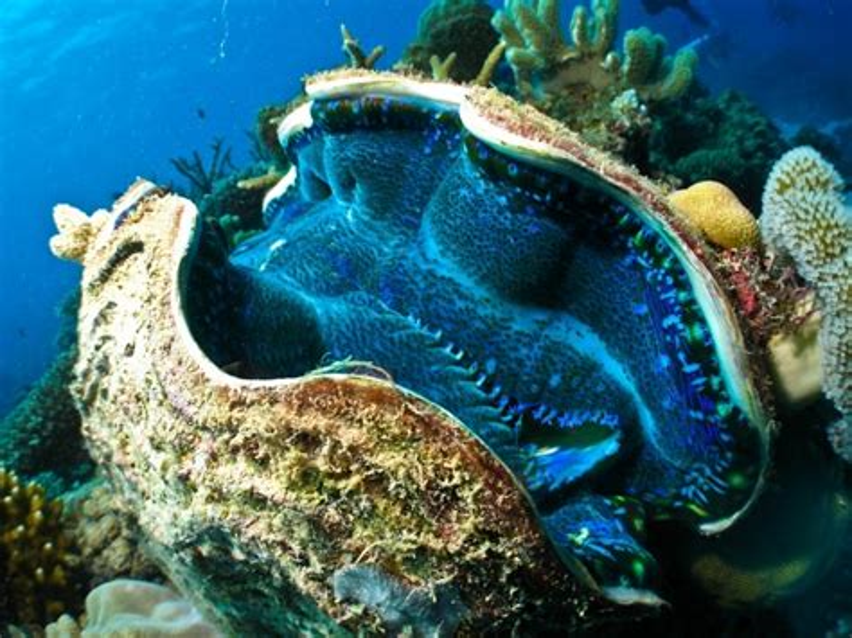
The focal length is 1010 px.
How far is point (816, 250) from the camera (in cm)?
101.4
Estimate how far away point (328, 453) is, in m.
0.844
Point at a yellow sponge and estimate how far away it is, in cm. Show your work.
Pixel: (718, 214)
Opposite edges: (676, 191), (757, 241)
Size in the image = sqrt((757 - 676)**2 + (241 - 191)**2) = 95 px
Actual size ~ 10.0 cm
Depth = focal length * actual size / size in the image = 1010 * 10.0 / 95 = 106.3 cm
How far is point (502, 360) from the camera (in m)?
1.121
